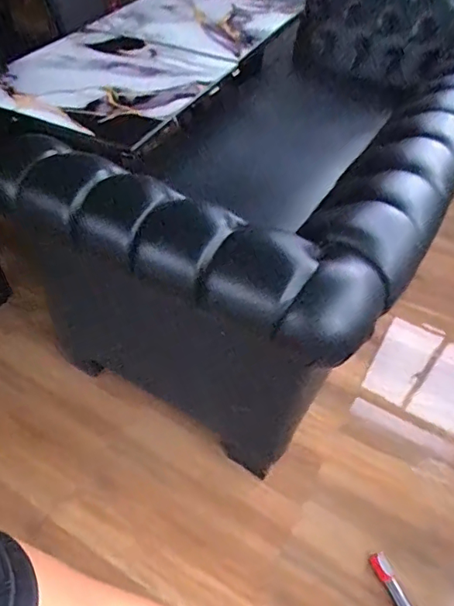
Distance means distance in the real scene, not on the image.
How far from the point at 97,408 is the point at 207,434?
0.374m

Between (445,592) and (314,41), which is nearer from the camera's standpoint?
(445,592)

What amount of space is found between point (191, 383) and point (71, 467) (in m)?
0.473

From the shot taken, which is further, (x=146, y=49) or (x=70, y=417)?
(x=146, y=49)

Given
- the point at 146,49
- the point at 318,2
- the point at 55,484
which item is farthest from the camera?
the point at 318,2

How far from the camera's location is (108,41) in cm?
193.9

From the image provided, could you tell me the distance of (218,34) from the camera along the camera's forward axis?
220.0 cm

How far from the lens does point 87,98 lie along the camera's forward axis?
174.1cm

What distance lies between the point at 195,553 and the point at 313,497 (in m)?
0.391

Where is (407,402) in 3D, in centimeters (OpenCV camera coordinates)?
(81.0, 46.0, 227.4)

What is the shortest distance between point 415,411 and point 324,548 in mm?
1083

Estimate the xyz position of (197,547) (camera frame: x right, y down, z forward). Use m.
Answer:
(-0.082, 0.672, 1.300)

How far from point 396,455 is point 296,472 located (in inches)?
13.37

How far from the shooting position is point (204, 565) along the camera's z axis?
1267mm

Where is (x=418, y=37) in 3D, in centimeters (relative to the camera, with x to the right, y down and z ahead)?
(79.4, -110.8, 217.4)

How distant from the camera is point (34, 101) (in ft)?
5.040

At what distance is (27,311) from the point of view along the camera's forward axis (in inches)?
63.43

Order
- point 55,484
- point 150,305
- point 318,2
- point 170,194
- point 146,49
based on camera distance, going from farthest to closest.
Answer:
point 318,2 → point 146,49 → point 150,305 → point 55,484 → point 170,194

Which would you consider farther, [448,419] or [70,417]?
[448,419]

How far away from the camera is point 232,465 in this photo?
1.466 metres

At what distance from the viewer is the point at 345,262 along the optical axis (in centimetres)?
86.7

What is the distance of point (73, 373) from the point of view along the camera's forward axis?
1592mm

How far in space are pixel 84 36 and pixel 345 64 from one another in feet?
4.077
